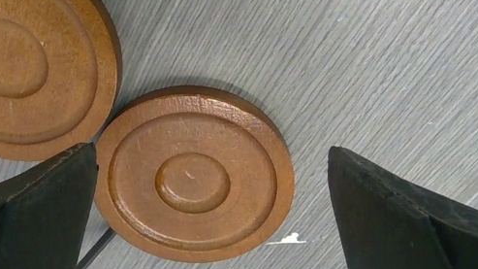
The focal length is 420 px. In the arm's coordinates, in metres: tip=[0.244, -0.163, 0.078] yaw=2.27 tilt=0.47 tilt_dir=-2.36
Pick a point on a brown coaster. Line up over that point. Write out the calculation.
Brown coaster: pixel (2, 38)
Spot straight below the gripper: (217, 92)
Offset right in the picture ~ -0.102 m
Offset up in the picture ~ 0.027 m
Picture right, in the arm's axes = (cos(yaw), sin(yaw)) = (cos(2.27), sin(2.27)) = (-0.644, 0.765)
Picture up, in the arm's axes = (-sin(yaw), cos(yaw)) = (-0.765, -0.644)
Move = offset right * picture right + offset up * picture up = -0.102 * (-0.644, 0.765) + 0.027 * (-0.765, -0.644) = (0.045, -0.095) m
Target = tip + move = (0.244, -0.163) + (0.045, -0.095) = (0.289, -0.258) m
Length of the move = sqrt(0.045**2 + (-0.095)**2) = 0.105 m
Already lined up (within 0.02 m)? 0.105 >= 0.02, so no
